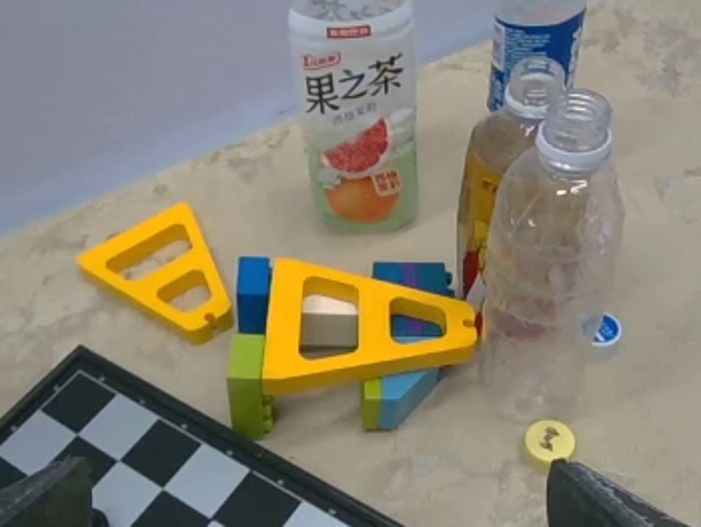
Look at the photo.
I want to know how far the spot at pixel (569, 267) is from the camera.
Roughly 14.3in.
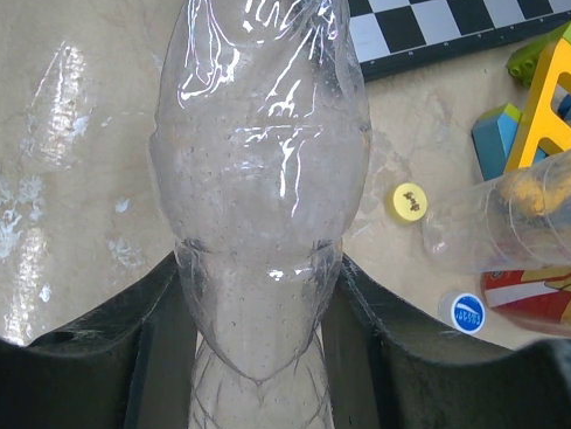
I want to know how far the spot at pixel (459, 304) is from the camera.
Roughly 13.4in.
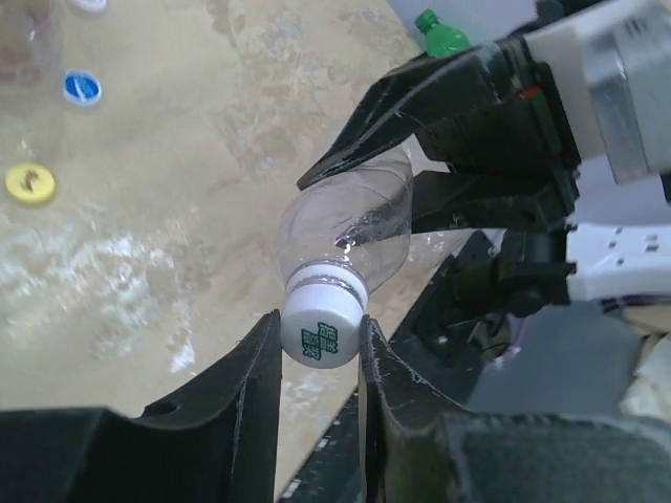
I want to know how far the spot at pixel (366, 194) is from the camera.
Roughly 7.2in.
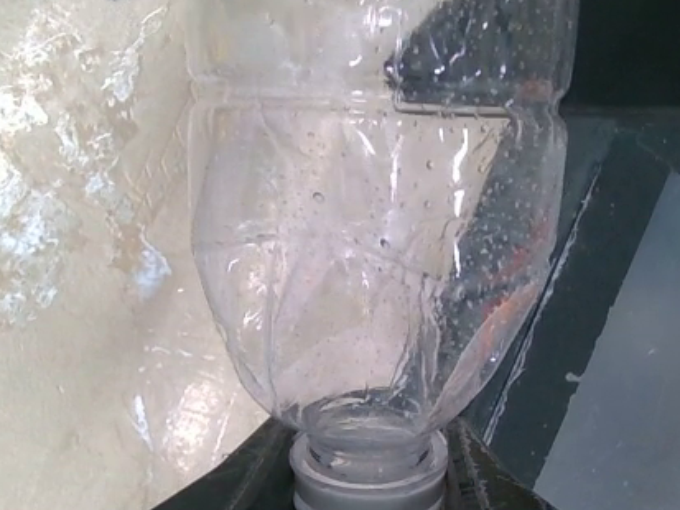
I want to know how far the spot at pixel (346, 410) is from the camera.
Roughly 4.3in.
